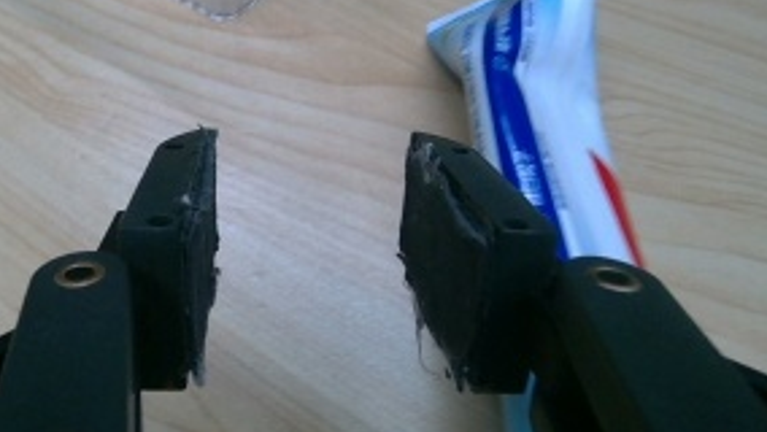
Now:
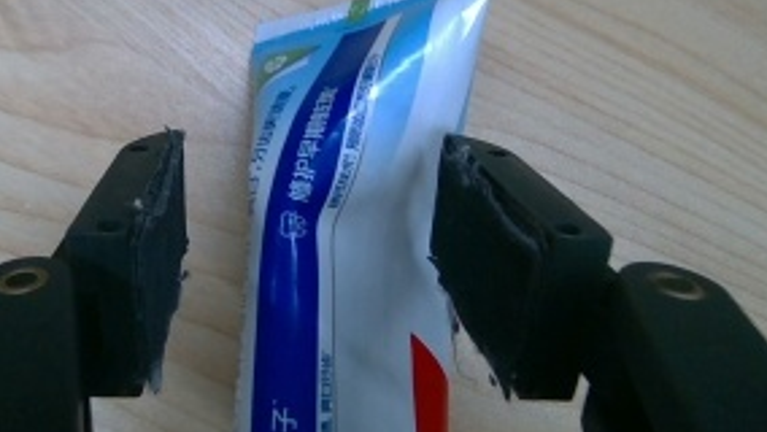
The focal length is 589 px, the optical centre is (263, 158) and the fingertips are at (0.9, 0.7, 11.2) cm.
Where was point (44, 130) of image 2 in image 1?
[294, 79]
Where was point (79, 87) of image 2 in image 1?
[314, 56]
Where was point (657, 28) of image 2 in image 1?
[712, 25]
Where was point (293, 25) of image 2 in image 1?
[457, 13]
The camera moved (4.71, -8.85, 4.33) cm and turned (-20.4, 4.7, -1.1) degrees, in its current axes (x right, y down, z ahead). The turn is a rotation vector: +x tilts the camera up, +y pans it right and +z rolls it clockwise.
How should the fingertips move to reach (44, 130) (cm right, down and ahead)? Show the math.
Match in image 1: (294, 79)
Lens distortion: small
With the camera's turn undone = (294, 79) rotated by (20.4, -4.7, 1.1) degrees = (250, -155)
Parallax in y = -155 - 130 = -285 px
Pixels from centre = -155 - 158 = -313 px
Depth = (focal length · move down - pixels from centre · move ahead) / parallax = (589 · (-8.85) - (-313) · 4.33) / (-285) = (-5212.65 - (-1355.29)) / (-285) = -3857.36 / (-285) = 13.5 cm
Right of the camera = (x - centre x) · depth / focal length = (44 - 263) · 13.5 / 589 = -5.0 cm
Down from the camera = (y - centre y) · depth / focal length = (130 - 158) · 13.5 / 589 = -0.6 cm
Offset = (right, down, depth) - fingertips = (-5.0, -0.6, 13.5) - (0.9, 0.7, 11.2) = (-5.9, -1.3, 2.3) cm
Between the fingers? no
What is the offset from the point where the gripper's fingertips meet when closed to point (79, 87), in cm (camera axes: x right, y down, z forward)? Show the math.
Match in image 1: (314, 56)
Lens distortion: small
With the camera's turn undone = (314, 56) rotated by (20.4, -4.7, 1.1) degrees = (273, -184)
Parallax in y = -184 - 87 = -271 px
Pixels from centre = -184 - 158 = -342 px
Depth = (focal length · move down - pixels from centre · move ahead) / parallax = (589 · (-8.85) - (-342) · 4.33) / (-271) = (-5212.65 - (-1480.86)) / (-271) = -3731.79 / (-271) = 13.8 cm
Right of the camera = (x - centre x) · depth / focal length = (79 - 263) · 13.8 / 589 = -4.3 cm
Down from the camera = (y - centre y) · depth / focal length = (87 - 158) · 13.8 / 589 = -1.7 cm
Offset = (right, down, depth) - fingertips = (-4.3, -1.7, 13.8) - (0.9, 0.7, 11.2) = (-5.2, -2.4, 2.6) cm
Between the fingers? no
